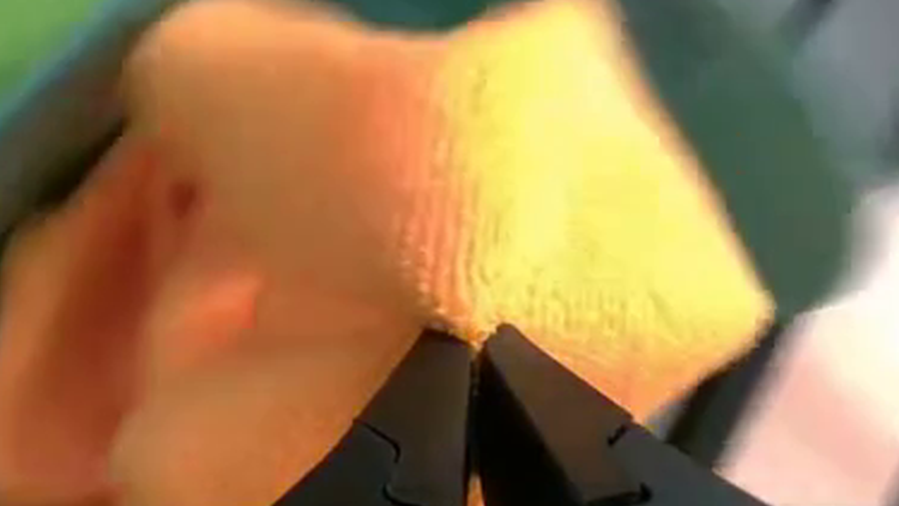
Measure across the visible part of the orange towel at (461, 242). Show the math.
True size ≈ 15.4 cm
Edge pixels: (8, 254), (735, 235)
Size in pixels = √((735 − 8)² + (254 − 235)²) = 727 px
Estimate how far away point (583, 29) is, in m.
0.130
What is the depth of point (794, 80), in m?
0.229
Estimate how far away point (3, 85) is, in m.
0.220
